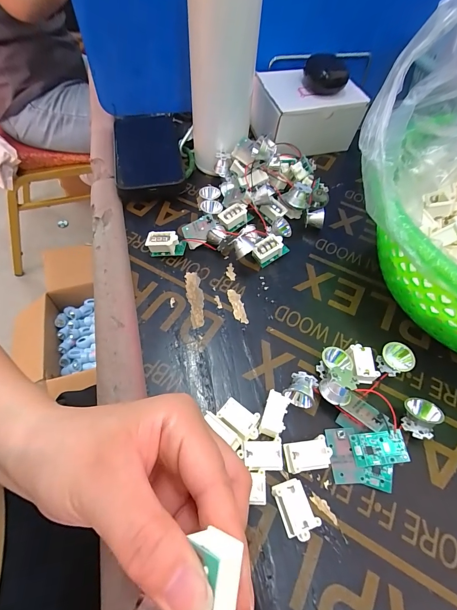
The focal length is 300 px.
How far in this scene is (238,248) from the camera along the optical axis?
0.27 meters

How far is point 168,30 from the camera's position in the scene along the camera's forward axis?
0.865 feet

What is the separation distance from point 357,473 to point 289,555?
6.3cm

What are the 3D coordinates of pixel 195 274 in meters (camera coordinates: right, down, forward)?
(-0.031, -0.028, 0.278)

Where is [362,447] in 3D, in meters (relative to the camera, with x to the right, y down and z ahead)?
(0.088, 0.093, 0.194)

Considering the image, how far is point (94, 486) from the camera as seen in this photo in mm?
111

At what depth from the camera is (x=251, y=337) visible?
24.4cm

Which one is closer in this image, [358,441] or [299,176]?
[358,441]

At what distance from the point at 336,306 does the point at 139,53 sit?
33.8 cm

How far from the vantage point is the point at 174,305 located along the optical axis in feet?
0.85

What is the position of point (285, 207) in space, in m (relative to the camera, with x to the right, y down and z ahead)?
(0.059, -0.103, 0.311)

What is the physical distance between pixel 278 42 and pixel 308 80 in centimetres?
7.2

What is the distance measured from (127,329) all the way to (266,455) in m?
0.14

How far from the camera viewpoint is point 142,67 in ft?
1.12

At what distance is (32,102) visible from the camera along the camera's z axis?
2.516 ft

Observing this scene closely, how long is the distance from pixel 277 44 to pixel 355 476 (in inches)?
18.98

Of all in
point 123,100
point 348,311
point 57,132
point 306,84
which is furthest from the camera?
point 57,132

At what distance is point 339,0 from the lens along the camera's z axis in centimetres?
33.2

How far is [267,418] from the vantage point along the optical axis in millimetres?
195

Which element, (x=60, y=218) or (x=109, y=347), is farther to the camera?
(x=60, y=218)

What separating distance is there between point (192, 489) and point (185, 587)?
0.104 feet

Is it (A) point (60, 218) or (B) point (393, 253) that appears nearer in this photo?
(B) point (393, 253)

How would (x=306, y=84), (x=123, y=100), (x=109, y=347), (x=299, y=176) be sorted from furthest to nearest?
(x=123, y=100) > (x=306, y=84) > (x=299, y=176) > (x=109, y=347)
